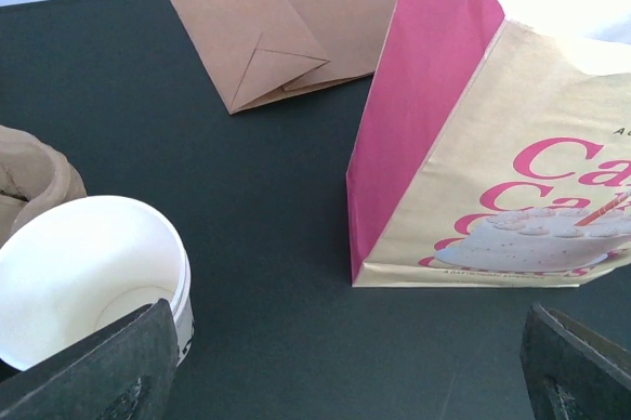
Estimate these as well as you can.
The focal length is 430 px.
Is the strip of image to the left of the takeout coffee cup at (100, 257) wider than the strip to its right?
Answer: no
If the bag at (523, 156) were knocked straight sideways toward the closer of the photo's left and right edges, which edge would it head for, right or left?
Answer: right
